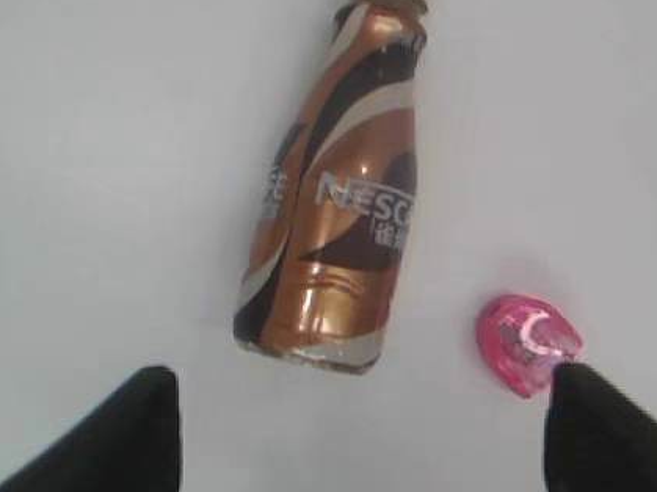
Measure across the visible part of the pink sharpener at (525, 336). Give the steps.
Real span ≈ 3.7 cm
Opposite edges: (492, 371), (555, 307)
Apparent span = √((555 − 492)² + (371 − 307)²) = 90 px
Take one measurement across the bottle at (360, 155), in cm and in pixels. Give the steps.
Real span ≈ 5.2 cm
Opposite edges: (283, 138), (418, 168)
Apparent span = √((418 − 283)² + (168 − 138)²) = 138 px
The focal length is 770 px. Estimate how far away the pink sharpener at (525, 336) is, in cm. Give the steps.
Distance = focal length × real span / apparent span = 770 × 3.7 / 90 = 31.7 cm
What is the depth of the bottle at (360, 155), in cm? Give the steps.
Distance = focal length × real span / apparent span = 770 × 5.2 / 138 = 29.0 cm
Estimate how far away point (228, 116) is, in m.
0.32
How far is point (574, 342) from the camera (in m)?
0.33
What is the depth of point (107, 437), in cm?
9.4
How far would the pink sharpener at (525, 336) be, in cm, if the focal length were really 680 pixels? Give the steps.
Distance = focal length × real span / apparent span = 680 × 3.7 / 90 = 28.0 cm
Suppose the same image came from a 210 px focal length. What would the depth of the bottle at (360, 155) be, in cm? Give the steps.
Distance = focal length × real span / apparent span = 210 × 5.2 / 138 = 7.9 cm
